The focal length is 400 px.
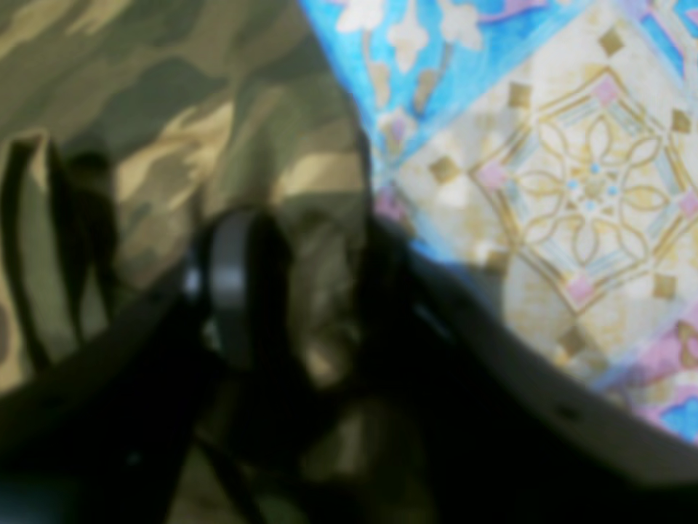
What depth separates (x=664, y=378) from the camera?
0.11m

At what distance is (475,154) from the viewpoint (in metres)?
0.11

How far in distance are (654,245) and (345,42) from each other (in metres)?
0.10

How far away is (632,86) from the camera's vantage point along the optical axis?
0.11 metres

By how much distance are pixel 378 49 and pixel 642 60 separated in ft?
0.23

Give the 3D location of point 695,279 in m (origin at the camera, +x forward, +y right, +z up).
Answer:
(0.115, 0.091, -0.005)

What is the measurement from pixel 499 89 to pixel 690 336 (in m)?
0.08

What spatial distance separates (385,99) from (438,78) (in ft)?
0.05

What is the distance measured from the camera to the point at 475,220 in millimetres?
110

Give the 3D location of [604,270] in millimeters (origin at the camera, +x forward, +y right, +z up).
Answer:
(113, 67, -2)

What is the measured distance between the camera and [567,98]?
0.11m

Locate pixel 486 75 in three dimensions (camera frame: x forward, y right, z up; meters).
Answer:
(0.111, 0.036, 0.050)

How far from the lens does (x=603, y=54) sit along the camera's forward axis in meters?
0.11

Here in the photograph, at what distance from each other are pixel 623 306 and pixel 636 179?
34 mm

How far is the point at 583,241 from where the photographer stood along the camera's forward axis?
112 mm

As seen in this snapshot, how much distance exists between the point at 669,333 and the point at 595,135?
5.6cm

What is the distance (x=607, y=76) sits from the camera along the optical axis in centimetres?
11.3

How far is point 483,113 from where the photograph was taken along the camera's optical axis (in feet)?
0.37
